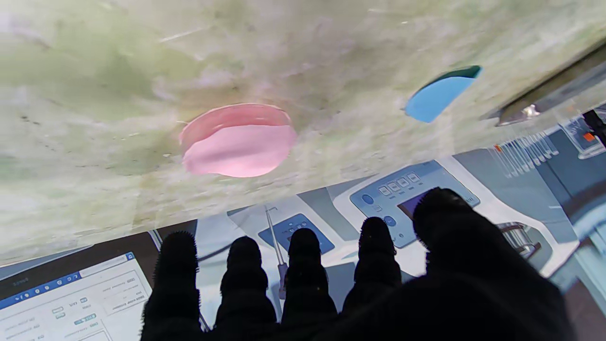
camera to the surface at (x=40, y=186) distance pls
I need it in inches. Close to 7.5 in.
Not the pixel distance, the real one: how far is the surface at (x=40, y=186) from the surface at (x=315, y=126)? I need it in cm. That's roughly 22.4 cm.
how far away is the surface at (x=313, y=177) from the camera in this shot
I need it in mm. About 438 mm.
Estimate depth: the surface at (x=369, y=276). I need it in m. Looks like 0.109 m.
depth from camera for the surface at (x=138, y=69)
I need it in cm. Somewhere near 12.3 cm.
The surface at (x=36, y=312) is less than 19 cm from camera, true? no
